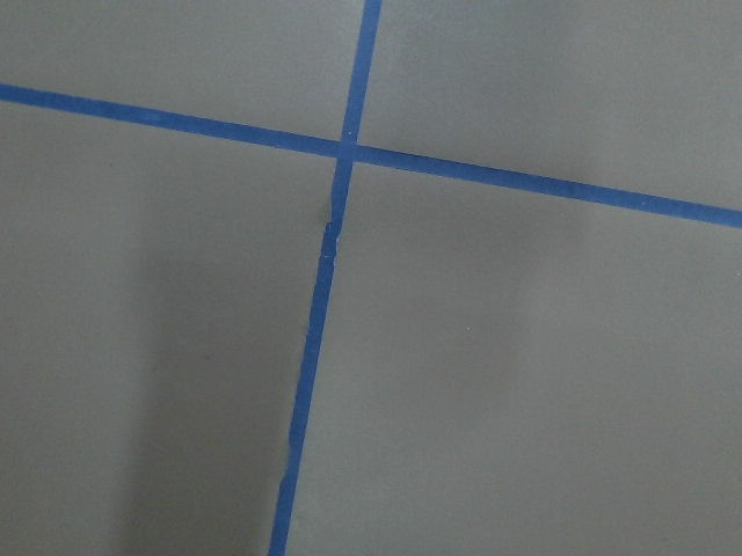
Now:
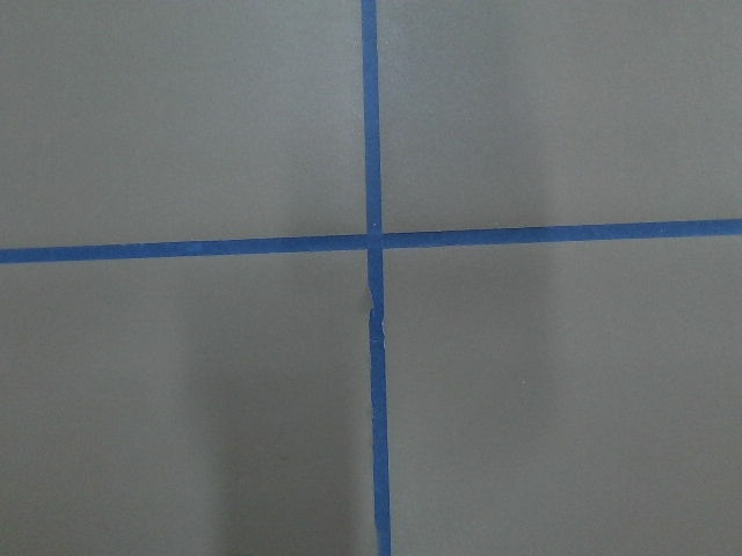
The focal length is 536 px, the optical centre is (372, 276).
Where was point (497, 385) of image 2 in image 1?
[441, 326]
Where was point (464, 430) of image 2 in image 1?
[397, 364]
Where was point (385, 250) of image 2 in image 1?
[355, 163]
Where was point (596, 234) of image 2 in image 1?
[577, 193]
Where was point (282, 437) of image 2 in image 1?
[209, 335]
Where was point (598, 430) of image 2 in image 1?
[531, 390]
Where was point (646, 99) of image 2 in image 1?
[663, 61]
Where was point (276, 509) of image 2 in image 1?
[189, 406]
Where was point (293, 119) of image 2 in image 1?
out of view
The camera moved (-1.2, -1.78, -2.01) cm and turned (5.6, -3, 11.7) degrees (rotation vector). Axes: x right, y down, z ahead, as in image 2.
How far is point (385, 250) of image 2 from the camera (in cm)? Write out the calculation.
In image 1: (355, 163)
Lens distortion: small
Without the rotation = (355, 163) rotated by (-5.6, 3, -11.7) degrees = (366, 219)
Disparity in y = 219 - 250 = -31 px
Pixels from centre = 219 - 276 = -57 px
Depth = (focal length * move down - pixels from centre * move ahead) / disparity = (536 * (-1.78) - (-57) * (-2.01)) / (-31) = (-954.08 - 114.57) / (-31) = -1068.65 / (-31) = 34.5 cm
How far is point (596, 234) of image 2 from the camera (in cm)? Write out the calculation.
In image 1: (577, 193)
Lens distortion: small
Without the rotation = (577, 193) rotated by (-5.6, 3, -11.7) degrees = (590, 202)
Disparity in y = 202 - 234 = -32 px
Pixels from centre = 202 - 276 = -74 px
Depth = (focal length * move down - pixels from centre * move ahead) / disparity = (536 * (-1.78) - (-74) * (-2.01)) / (-32) = (-954.08 - 148.74) / (-32) = -1102.82 / (-32) = 34.5 cm
